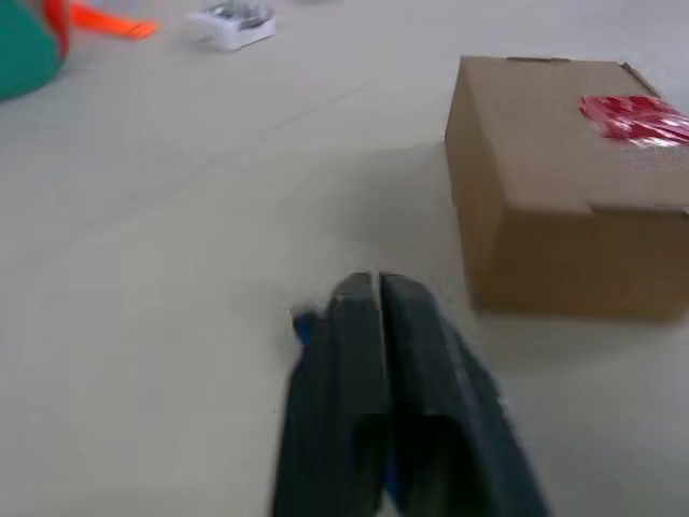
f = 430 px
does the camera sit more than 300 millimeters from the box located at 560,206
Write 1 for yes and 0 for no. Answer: 0
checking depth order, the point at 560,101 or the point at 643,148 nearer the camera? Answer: The point at 643,148
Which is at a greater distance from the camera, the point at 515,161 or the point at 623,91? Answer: The point at 623,91
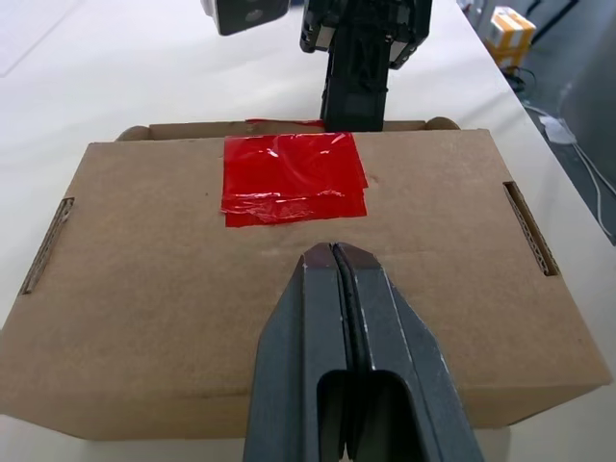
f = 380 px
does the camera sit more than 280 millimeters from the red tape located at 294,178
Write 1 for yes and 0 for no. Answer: 0
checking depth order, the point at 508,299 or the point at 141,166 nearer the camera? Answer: The point at 508,299
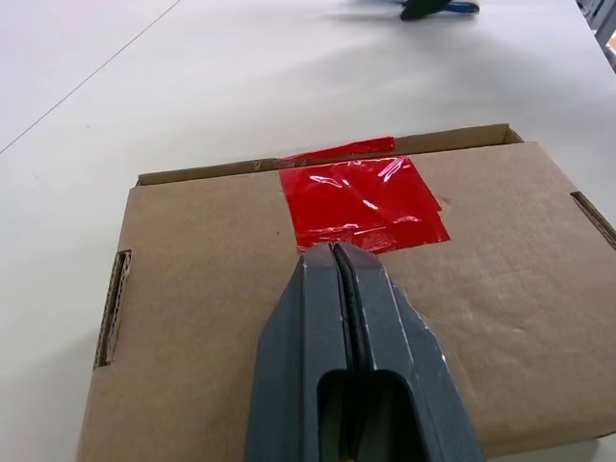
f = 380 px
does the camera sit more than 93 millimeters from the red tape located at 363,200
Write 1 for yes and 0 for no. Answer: 1
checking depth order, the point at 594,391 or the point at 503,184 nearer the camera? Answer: The point at 594,391
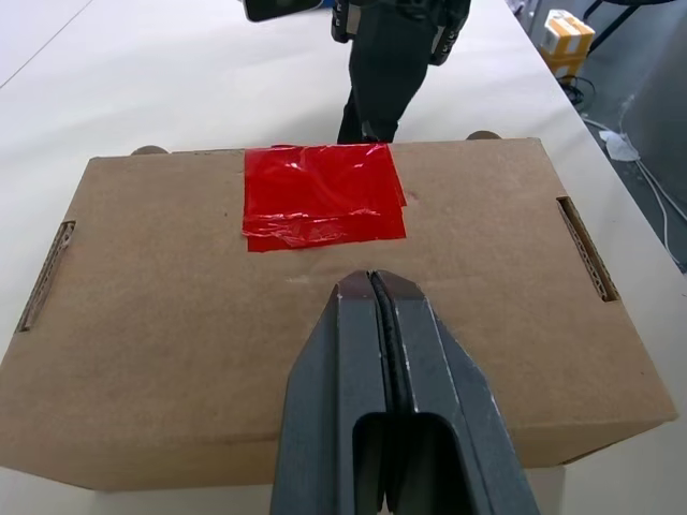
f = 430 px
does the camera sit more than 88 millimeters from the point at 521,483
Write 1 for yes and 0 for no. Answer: 0
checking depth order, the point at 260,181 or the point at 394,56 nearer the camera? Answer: The point at 260,181
